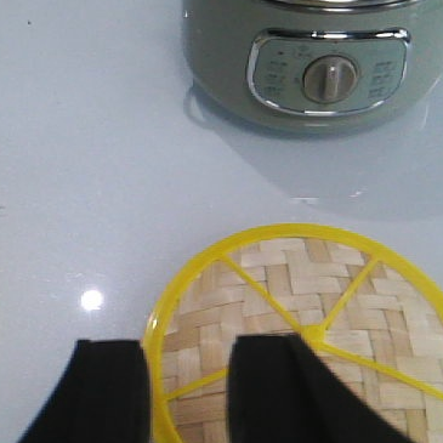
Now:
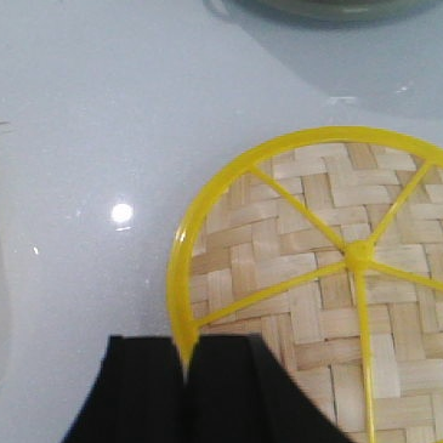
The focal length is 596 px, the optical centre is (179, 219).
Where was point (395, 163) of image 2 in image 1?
[346, 258]
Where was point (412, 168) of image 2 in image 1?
[360, 262]
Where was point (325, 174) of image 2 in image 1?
[286, 265]
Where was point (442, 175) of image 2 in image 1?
[386, 270]
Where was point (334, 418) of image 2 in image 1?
out of view
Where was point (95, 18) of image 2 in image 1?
[87, 119]
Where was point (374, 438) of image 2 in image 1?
out of view
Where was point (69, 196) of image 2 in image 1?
[55, 275]
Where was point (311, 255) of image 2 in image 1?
hidden
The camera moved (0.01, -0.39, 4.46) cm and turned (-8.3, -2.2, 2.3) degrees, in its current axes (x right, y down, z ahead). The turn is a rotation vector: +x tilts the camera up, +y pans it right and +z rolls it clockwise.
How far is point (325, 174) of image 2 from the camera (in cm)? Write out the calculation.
Match in image 1: (286, 265)
Lens distortion: small
Without the rotation = (286, 265) rotated by (8.3, 2.2, -2.3) degrees = (310, 174)
Shift in x = 310 - 325 = -15 px
Pixels from centre = 310 - 179 = 131 px
Depth = (focal length * move right - pixels from centre * move ahead) / shift = (596 * 0.01 - 131 * 4.46) / (-15) = (5.96 - 584.26) / (-15) = -578.3 / (-15) = 38.6 cm
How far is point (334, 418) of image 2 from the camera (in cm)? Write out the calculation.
Match in image 1: out of view, so can't triangulate
Estimated depth ≈ 30.8 cm
